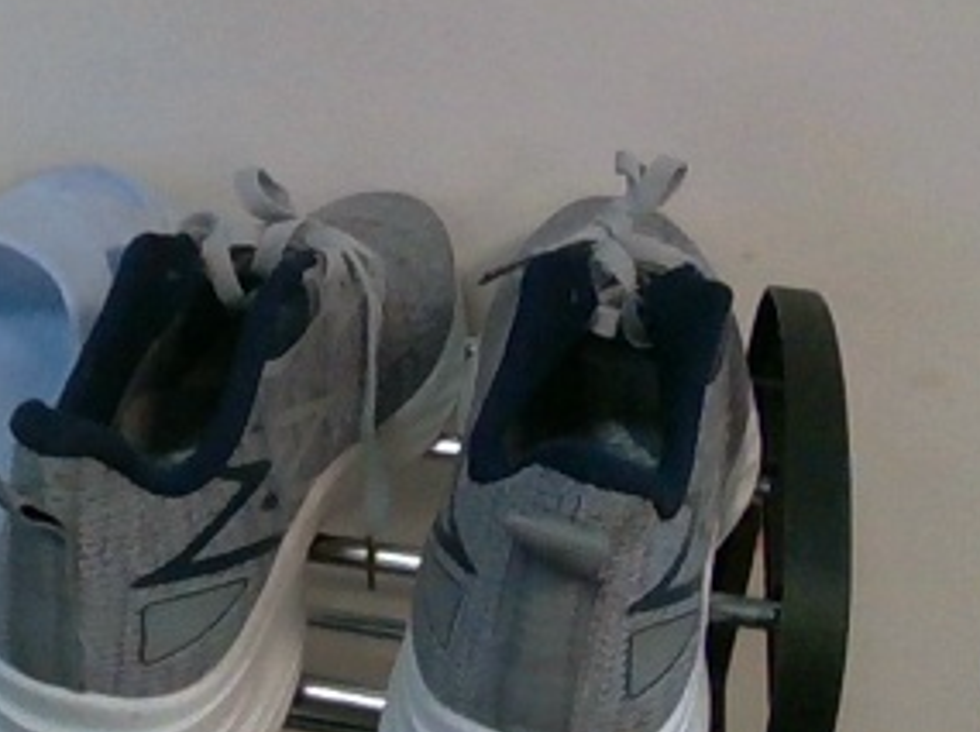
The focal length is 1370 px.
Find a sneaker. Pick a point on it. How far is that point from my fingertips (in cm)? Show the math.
Where the fingertips would meet: pixel (421, 612), depth ≈ 10.0 cm
Sneaker: pixel (545, 719), depth ≈ 33.2 cm
Forward = object depth − fingertip depth = 33.2 − 10.0 = 23.2 cm
Right of the fingertips ≈ 4.8 cm
Down from the fingertips ≈ 7.8 cm
Distance = √(forward² + right² + down²) = √(23.2² + 4.8² + 7.8²) = 24.9 cm
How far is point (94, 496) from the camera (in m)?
0.342
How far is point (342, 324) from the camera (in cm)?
40.6
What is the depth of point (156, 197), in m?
0.593
